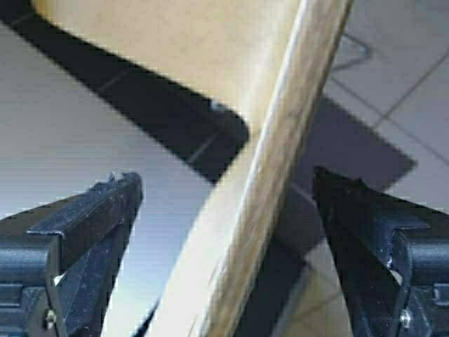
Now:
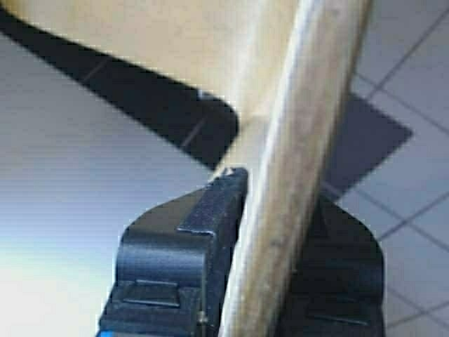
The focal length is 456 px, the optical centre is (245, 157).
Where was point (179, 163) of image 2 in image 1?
[187, 177]
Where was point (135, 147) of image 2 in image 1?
[145, 159]
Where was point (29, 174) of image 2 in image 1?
[40, 177]
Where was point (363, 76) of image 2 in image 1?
[369, 103]
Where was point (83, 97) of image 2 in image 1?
[98, 108]
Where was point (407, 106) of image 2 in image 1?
[412, 136]
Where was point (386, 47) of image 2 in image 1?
[394, 77]
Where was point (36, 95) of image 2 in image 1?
[54, 103]
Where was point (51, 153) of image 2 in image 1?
[63, 159]
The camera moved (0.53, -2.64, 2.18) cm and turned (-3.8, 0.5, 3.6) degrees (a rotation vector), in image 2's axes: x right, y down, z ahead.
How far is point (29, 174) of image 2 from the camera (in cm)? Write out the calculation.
Same point in image 1: (40, 177)
Lens distortion: small
With the camera's turn undone = (40, 177) rotated by (3.8, -0.5, -3.6) degrees = (36, 160)
Shift in y = 160 - 174 = -14 px
Pixels from centre = 160 - 157 = 3 px
Depth = (focal length × move down - pixels from centre × move ahead) / shift = (456 × (-2.64) - 3 × 2.18) / (-14) = (-1203.84 - 6.54) / (-14) = -1210.38 / (-14) = 86.5 cm
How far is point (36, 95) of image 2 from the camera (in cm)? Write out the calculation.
Same point in image 1: (54, 103)
Lens distortion: small
With the camera's turn undone = (54, 103) rotated by (3.8, -0.5, -3.6) degrees = (43, 84)
Shift in y = 84 - 95 = -11 px
Pixels from centre = 84 - 157 = -73 px
Depth = (focal length × move down - pixels from centre × move ahead) / shift = (456 × (-2.64) - (-73) × 2.18) / (-11) = (-1203.84 - (-159.14)) / (-11) = -1044.7 / (-11) = 95.0 cm
